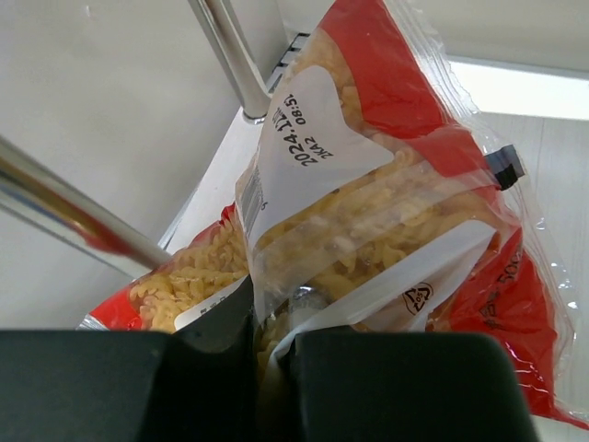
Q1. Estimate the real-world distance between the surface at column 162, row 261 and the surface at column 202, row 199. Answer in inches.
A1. The real-world distance between the surface at column 162, row 261 and the surface at column 202, row 199 is approximately 2.9 inches.

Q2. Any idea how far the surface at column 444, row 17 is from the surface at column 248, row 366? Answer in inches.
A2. The Euclidean distance from the surface at column 444, row 17 to the surface at column 248, row 366 measures 16.5 inches.

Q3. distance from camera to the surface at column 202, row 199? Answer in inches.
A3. The estimated depth of the surface at column 202, row 199 from the camera is 11.3 inches.

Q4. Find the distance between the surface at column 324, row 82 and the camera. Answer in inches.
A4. Relative to the camera, the surface at column 324, row 82 sits at a depth of 4.3 inches.

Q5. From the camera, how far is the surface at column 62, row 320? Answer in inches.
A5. From the lens, the surface at column 62, row 320 is about 13.3 inches away.

